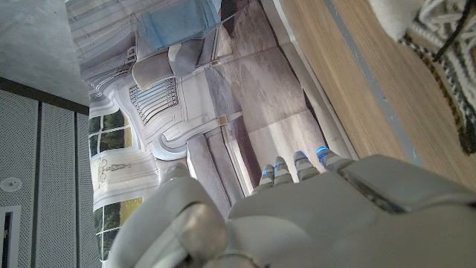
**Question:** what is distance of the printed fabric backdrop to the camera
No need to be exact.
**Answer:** about 23 inches

